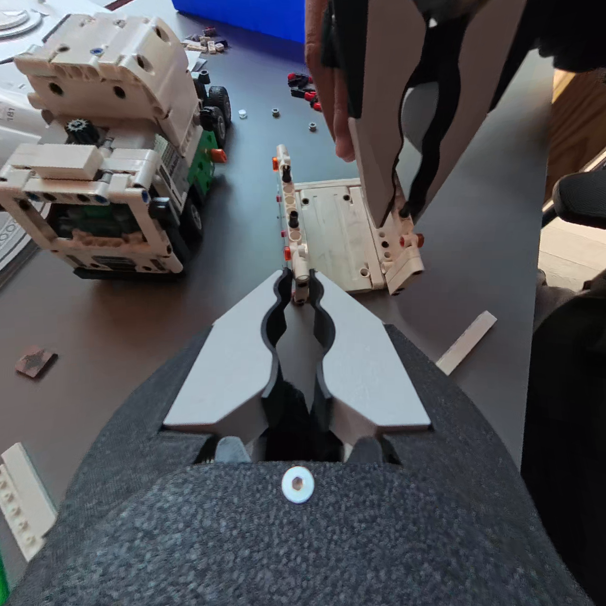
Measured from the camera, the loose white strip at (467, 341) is 16.6 cm away.
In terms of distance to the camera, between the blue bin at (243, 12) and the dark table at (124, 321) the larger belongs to the blue bin.
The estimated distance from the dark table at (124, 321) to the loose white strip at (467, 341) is 22.2 cm.
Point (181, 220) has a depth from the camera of 17.8 cm.
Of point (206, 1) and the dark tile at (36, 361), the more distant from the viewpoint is point (206, 1).
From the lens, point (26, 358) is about 15.8 cm away.
